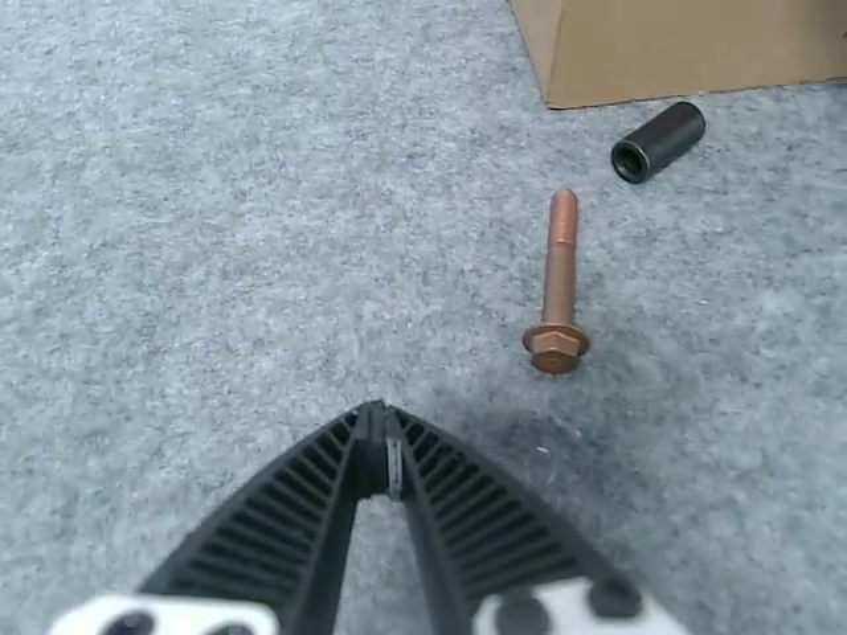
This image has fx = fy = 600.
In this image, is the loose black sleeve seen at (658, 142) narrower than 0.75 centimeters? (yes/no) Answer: No
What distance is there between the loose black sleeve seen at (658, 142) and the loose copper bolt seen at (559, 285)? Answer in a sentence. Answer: Measured point to point, the loose black sleeve seen at (658, 142) and the loose copper bolt seen at (559, 285) are 7.3 centimeters apart.
